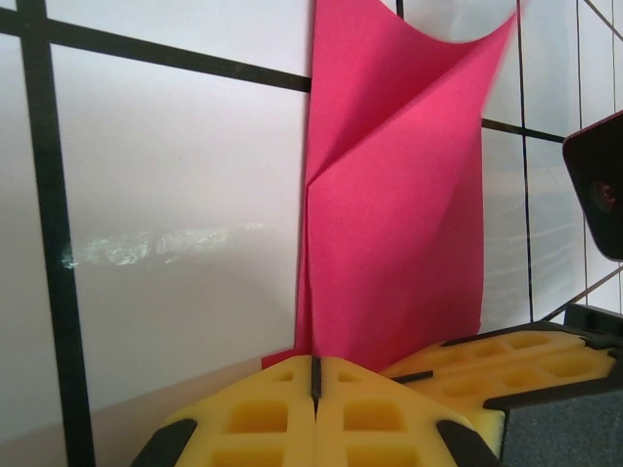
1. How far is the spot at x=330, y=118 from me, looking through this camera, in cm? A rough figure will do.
About 10 cm from the camera.
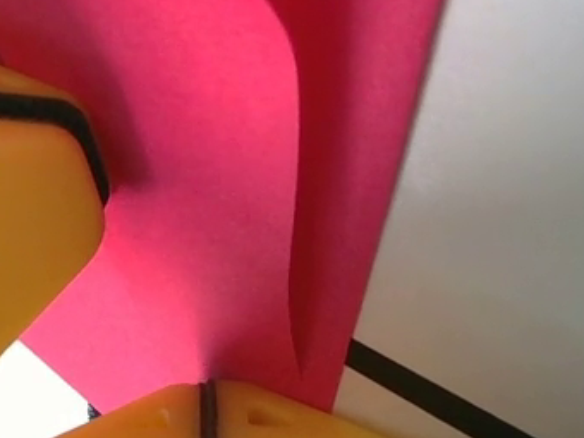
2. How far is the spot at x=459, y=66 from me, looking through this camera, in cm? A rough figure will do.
About 6 cm from the camera.
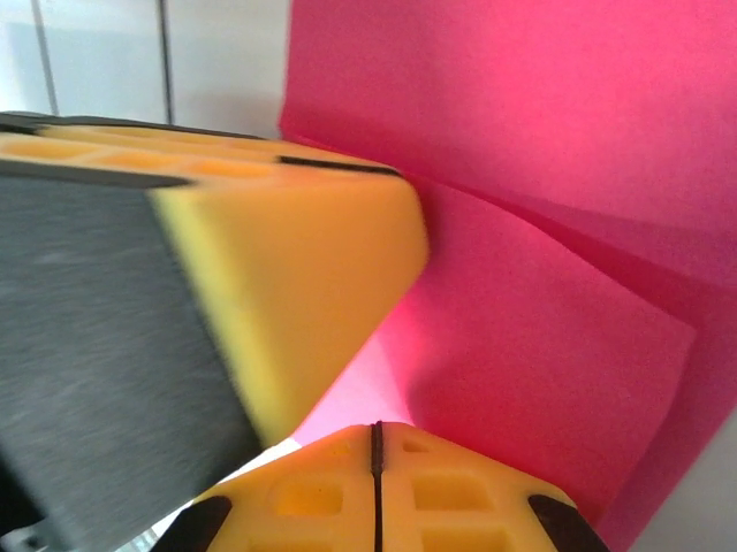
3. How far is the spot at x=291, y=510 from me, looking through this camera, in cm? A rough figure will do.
About 7 cm from the camera.
